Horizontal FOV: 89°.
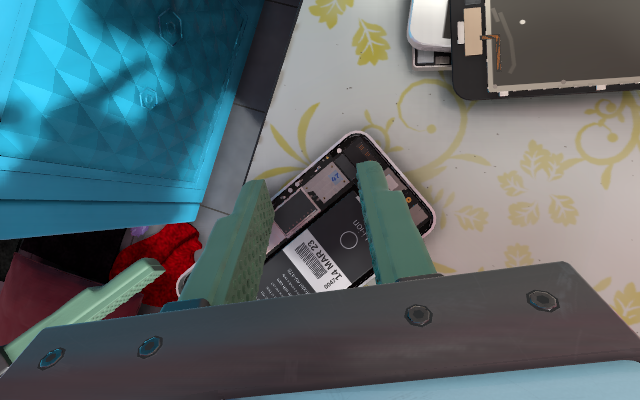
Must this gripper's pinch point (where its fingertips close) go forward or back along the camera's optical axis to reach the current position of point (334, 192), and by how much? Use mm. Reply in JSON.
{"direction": "forward", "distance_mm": 23}

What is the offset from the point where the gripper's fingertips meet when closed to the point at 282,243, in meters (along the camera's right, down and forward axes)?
(-0.018, 0.029, 0.027)

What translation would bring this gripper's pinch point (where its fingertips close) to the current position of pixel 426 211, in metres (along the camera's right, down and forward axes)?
(0.058, 0.011, 0.018)

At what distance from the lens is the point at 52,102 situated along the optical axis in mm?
439

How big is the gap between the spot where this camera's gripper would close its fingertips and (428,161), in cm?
6.6

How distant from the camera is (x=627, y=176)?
16.2 cm

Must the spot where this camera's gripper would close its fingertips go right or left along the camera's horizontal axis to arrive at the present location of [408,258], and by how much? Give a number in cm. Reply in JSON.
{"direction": "right", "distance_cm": 2.6}

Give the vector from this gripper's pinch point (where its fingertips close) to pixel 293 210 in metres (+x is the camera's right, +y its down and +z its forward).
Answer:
(-0.012, 0.011, 0.025)

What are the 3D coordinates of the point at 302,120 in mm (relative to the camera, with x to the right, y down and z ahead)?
(-10, -44, 183)

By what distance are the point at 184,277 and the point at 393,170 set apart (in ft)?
0.433

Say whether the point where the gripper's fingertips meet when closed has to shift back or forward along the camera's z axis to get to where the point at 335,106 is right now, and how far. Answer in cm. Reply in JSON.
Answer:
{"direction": "forward", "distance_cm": 2.8}

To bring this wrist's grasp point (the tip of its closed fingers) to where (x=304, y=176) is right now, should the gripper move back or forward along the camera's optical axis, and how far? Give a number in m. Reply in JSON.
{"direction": "forward", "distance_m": 0.026}

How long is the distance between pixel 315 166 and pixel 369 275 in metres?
0.065

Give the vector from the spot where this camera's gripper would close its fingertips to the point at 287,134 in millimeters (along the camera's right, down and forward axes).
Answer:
(-15, -32, 31)

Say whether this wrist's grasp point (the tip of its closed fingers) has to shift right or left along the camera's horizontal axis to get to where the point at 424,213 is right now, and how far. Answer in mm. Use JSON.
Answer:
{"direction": "right", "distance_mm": 57}

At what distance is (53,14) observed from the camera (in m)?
0.409

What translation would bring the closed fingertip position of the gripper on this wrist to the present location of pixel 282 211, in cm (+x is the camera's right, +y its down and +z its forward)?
(-1.8, 1.1, 2.6)

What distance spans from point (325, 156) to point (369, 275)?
6.8 cm

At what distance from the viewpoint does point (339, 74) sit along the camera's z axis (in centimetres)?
18.0

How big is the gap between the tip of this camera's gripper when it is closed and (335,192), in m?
0.025
